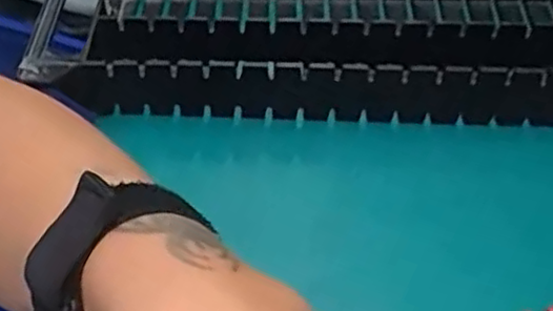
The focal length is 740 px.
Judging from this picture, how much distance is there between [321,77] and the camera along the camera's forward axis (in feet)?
1.173

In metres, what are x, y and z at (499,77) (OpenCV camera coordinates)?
(0.100, -0.035, 0.353)

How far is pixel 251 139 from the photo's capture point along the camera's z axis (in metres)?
0.375

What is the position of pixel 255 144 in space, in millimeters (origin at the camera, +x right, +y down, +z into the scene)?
(-11, -5, 375)

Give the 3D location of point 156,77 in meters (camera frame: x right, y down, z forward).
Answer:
(-0.059, -0.038, 0.358)

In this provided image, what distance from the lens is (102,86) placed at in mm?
369

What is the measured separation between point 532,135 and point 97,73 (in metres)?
0.214

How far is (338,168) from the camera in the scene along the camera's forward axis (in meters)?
0.370

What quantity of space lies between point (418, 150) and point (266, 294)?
190mm

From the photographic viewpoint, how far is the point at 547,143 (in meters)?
0.368

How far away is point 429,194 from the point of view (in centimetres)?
35.4

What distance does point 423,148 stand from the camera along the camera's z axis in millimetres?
372

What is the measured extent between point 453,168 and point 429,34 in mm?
69

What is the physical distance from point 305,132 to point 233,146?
0.120 ft

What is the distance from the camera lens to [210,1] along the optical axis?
434mm

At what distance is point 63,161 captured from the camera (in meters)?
0.256
